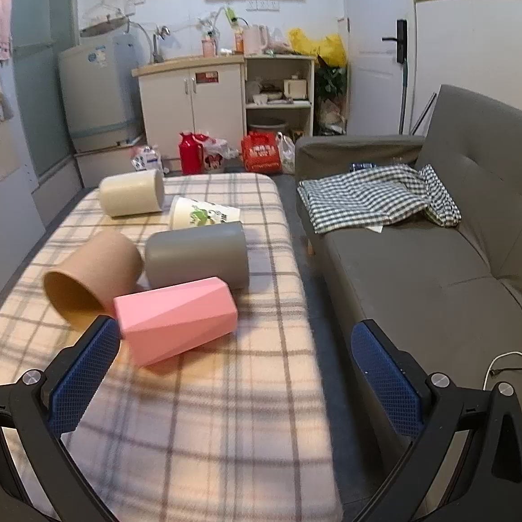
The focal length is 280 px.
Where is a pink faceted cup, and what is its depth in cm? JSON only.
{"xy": [177, 324], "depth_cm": 20.5}
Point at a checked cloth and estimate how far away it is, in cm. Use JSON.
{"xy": [373, 197], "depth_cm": 77.7}
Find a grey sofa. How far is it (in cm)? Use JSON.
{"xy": [463, 261], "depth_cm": 57.2}
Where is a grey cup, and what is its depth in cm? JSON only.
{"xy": [199, 254], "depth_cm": 26.0}
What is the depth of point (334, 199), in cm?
81.5
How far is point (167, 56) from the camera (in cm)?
178.3
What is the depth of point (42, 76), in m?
1.25
